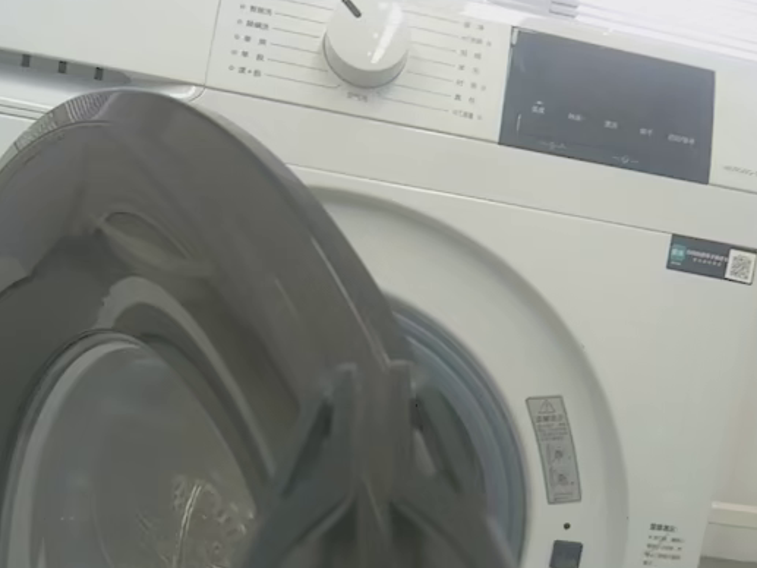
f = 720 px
**How wide is the control dial @ x=363, y=41 from the gripper's point of view?
[A] 0.115 metres
[B] 0.052 metres
[C] 0.555 metres
[D] 0.253 metres**
[B] 0.052 metres

